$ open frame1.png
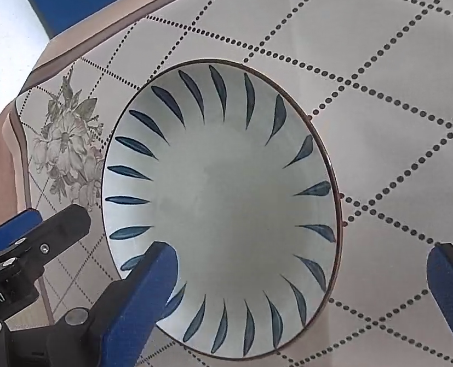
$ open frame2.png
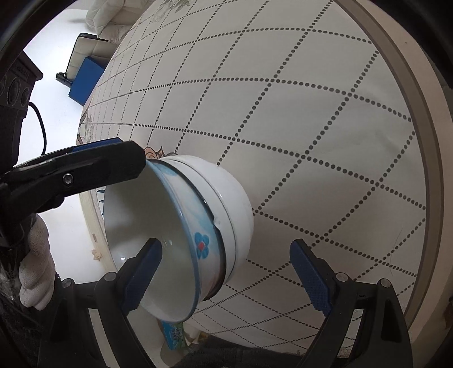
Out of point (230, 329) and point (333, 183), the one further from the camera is point (230, 329).
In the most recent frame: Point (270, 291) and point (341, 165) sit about 5.8 in from each other.
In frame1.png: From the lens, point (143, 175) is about 9.8 in away.
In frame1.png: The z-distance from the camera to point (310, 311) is 6.8 in.
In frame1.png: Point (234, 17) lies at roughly 8.1 in from the camera.
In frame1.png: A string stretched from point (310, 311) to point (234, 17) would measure 7.4 in.
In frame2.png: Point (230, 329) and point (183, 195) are 10.6 in apart.
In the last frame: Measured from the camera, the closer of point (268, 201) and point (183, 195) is point (183, 195).
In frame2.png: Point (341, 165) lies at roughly 4.2 in from the camera.
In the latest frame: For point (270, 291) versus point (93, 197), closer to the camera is point (270, 291).
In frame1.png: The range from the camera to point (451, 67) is 5.2 in.
